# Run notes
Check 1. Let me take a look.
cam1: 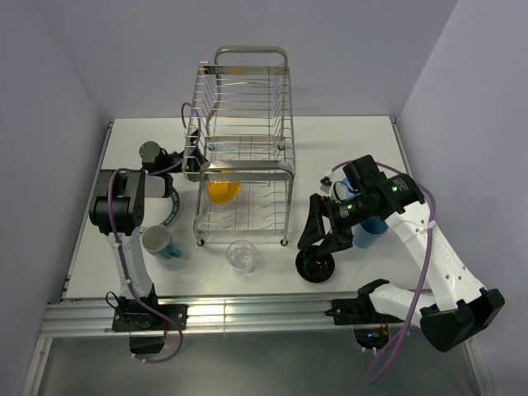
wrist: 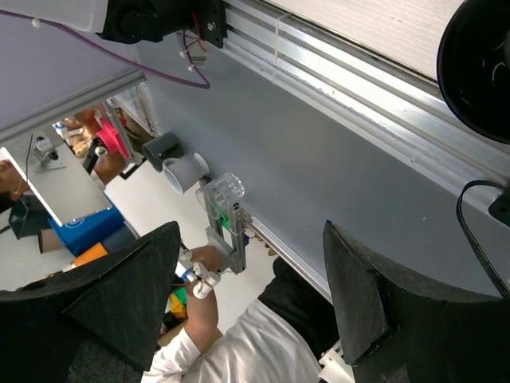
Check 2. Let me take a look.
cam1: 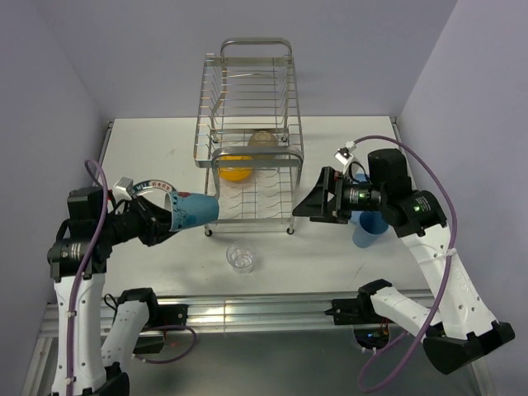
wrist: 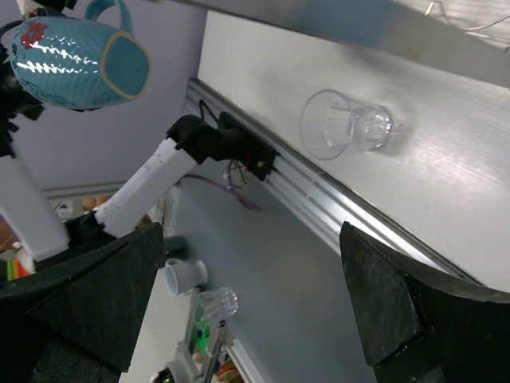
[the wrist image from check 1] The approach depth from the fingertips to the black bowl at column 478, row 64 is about 12.9 centimeters.
